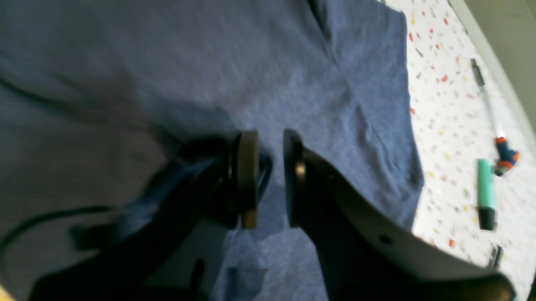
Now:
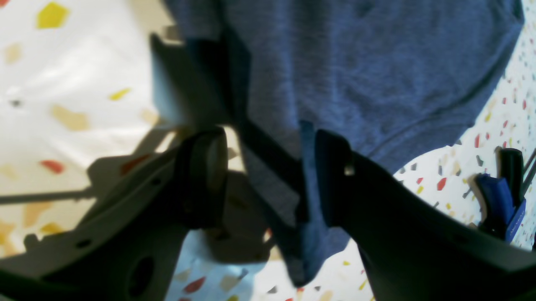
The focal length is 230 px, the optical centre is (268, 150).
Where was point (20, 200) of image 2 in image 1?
out of view
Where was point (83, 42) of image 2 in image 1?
out of view
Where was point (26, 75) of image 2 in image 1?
out of view
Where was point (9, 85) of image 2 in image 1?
out of view
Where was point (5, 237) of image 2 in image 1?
out of view
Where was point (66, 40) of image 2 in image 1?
out of view
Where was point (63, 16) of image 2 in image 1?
out of view
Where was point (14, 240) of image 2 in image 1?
out of view
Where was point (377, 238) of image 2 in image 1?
on the gripper
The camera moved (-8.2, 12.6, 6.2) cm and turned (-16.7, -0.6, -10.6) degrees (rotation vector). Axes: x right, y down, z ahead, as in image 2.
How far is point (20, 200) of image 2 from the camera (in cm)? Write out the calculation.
Same point in image 1: out of view, so can't triangulate
Depth ≈ 9.6 cm
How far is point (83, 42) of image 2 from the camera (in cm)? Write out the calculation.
Same point in image 1: out of view, so can't triangulate
Depth ≈ 9.5 cm
